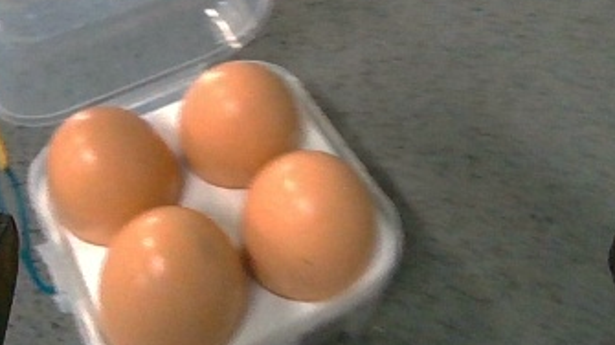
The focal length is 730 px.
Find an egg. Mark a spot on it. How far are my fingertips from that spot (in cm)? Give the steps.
Where the fingertips would meet: pixel (299, 234), depth ≈ 10.0 cm
Egg: pixel (112, 169), depth ≈ 22.2 cm
Ahead = object depth − fingertip depth = 22.2 − 10.0 = 12.2 cm
Right of the fingertips ≈ -4.7 cm
Down from the fingertips ≈ 0.8 cm
Distance = √(ahead² + right² + down²) = √(12.2² + (-4.7)² + 0.8²) = 13.1 cm
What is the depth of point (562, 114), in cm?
29.9
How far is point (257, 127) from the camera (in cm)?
23.6
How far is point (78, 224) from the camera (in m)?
0.23
